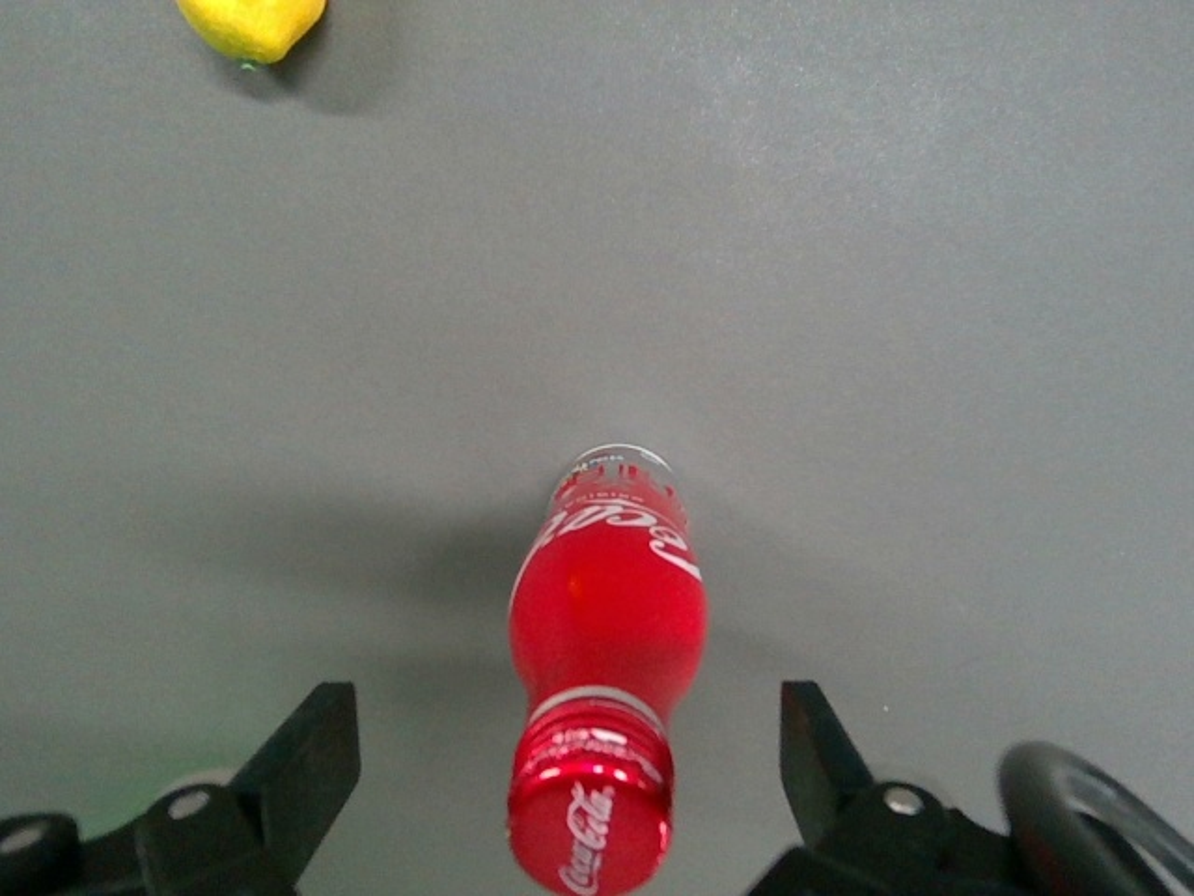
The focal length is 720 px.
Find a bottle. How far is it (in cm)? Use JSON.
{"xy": [607, 605], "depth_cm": 15.2}
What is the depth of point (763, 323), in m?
0.276
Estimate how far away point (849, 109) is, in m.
0.260
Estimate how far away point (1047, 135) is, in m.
0.260
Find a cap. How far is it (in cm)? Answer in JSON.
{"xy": [590, 788], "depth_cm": 11.0}
